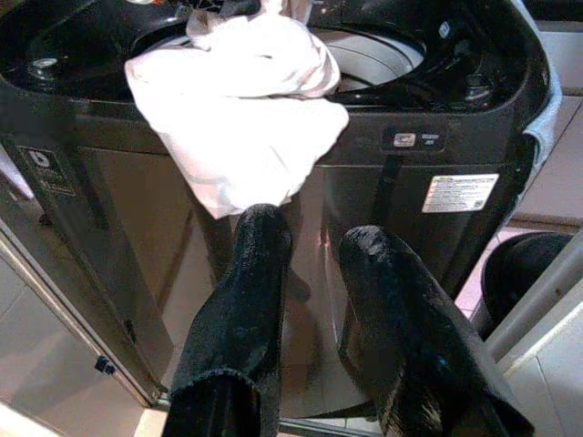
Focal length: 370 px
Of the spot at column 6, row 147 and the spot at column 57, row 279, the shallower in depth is the spot at column 6, row 147.
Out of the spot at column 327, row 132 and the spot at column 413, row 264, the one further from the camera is the spot at column 327, row 132.
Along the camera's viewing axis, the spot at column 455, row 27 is 16.3 inches out.
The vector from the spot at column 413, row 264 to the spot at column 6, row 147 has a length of 16.5 inches.
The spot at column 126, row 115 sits 12.2 inches from the camera.
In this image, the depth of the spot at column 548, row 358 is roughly 14.3 inches.
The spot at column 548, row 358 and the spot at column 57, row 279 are 23.3 inches apart.
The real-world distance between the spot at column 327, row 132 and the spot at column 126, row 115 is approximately 6.7 inches.
